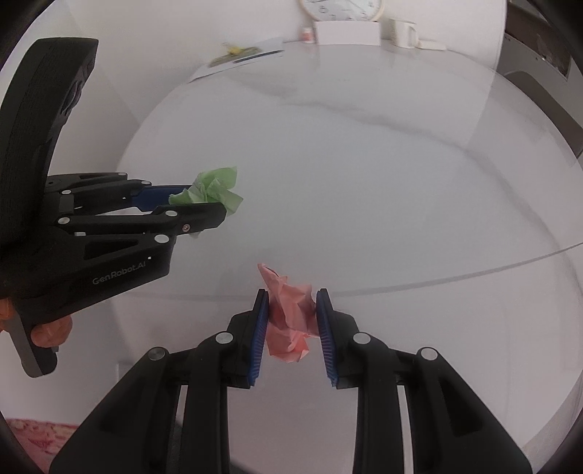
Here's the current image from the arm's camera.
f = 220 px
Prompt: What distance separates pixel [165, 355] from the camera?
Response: 64 millimetres.

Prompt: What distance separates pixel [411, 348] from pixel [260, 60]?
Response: 693 millimetres.

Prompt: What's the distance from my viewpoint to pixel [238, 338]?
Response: 80 millimetres.

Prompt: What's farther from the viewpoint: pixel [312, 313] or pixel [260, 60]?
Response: Pixel [260, 60].

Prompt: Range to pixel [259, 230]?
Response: 233 millimetres.

